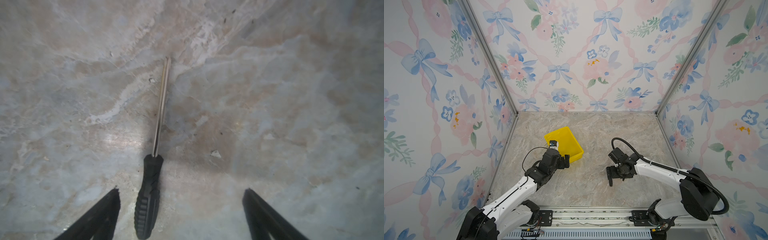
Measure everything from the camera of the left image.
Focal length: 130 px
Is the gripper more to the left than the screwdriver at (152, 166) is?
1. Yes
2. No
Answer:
2
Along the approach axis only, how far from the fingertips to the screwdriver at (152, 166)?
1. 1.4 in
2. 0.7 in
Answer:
2
